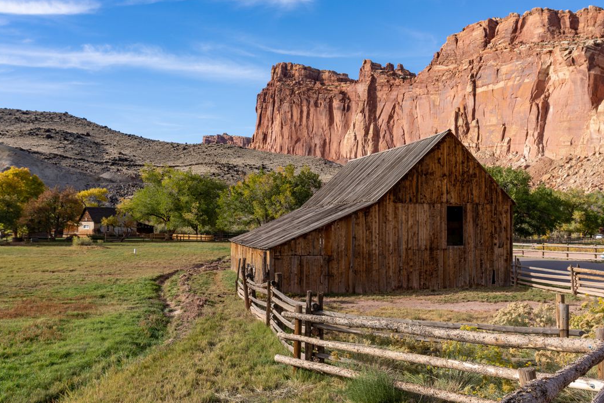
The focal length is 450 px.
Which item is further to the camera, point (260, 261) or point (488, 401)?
point (260, 261)

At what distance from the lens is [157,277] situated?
23529 millimetres

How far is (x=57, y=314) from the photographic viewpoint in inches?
549

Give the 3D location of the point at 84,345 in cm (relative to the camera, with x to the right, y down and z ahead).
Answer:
(-484, 321, 1039)

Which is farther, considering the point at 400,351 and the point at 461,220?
the point at 461,220

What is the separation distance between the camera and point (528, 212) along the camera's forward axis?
4540 cm

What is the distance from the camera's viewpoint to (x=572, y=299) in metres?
16.0

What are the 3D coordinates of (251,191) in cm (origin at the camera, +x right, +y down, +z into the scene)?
(-583, -113, 5335)

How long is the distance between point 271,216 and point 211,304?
36.9 metres

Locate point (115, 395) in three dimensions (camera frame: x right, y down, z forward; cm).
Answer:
(-282, 295, 707)

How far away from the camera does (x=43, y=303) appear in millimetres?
15535

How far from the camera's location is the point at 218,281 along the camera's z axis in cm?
2165

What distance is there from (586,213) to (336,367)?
64.7 metres

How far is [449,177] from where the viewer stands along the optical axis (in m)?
19.5

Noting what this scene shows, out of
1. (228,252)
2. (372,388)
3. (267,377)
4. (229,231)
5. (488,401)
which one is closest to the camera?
(488,401)

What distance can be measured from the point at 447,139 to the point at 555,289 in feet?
25.2

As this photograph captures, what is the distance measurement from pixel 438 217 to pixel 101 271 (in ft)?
59.7

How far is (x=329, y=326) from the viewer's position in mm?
7940

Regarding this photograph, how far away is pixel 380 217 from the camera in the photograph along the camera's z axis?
1857 centimetres

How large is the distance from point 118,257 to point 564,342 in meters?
34.4

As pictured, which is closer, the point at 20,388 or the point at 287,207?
the point at 20,388

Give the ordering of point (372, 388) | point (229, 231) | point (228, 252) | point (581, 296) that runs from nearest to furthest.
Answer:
point (372, 388)
point (581, 296)
point (228, 252)
point (229, 231)

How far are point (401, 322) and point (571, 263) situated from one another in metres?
27.4
